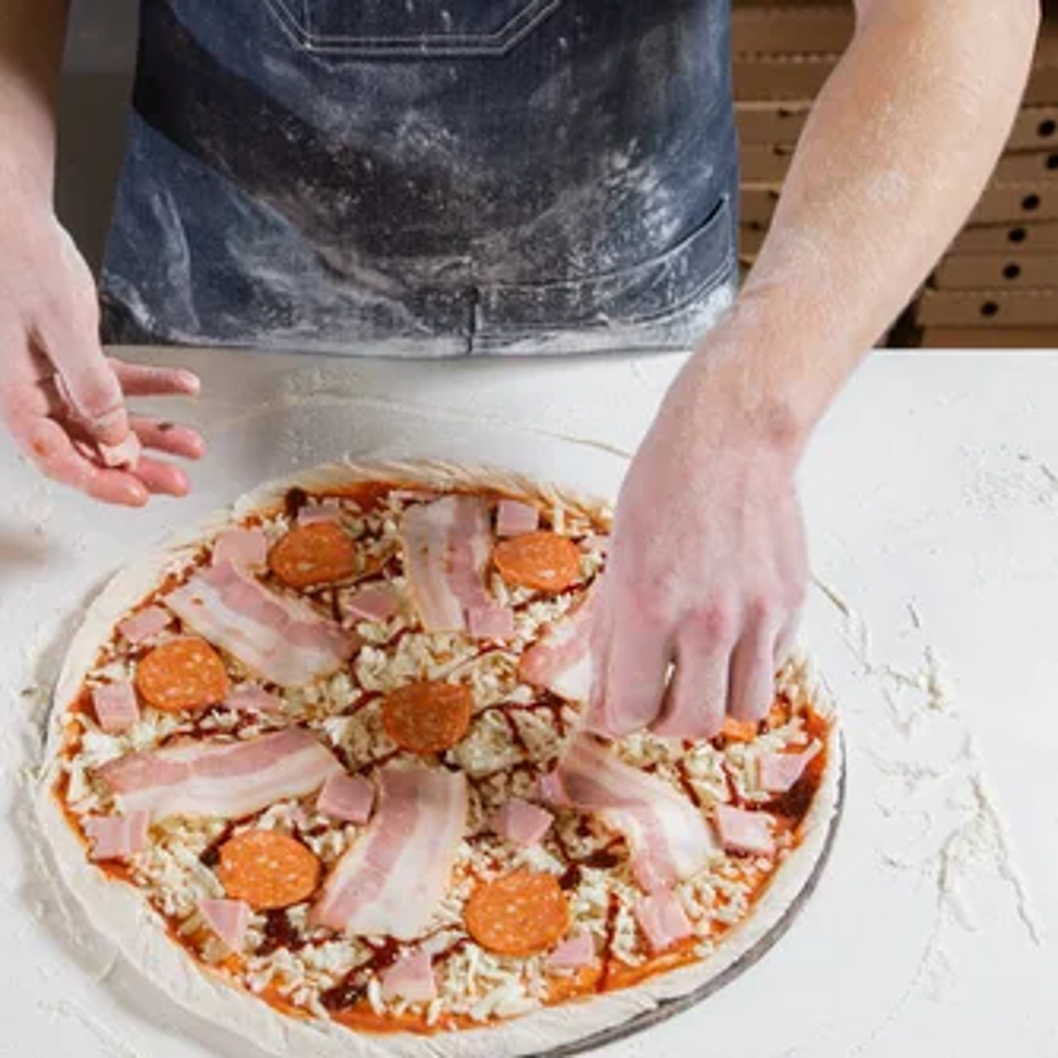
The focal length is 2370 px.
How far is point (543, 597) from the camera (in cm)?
105.9
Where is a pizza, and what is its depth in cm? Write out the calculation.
Pixel: (413, 780)
Edge pixels: (58, 698), (812, 875)
Span in the image = sqrt((812 - 58)^2 + (875 - 698)^2) = 774 px
Actual span ≈ 32.0 cm
Depth = focal length * actual span / span in the image = 2370 * 32.0 / 774 = 98.0 cm
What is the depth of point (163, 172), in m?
1.179
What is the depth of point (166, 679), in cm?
102.6
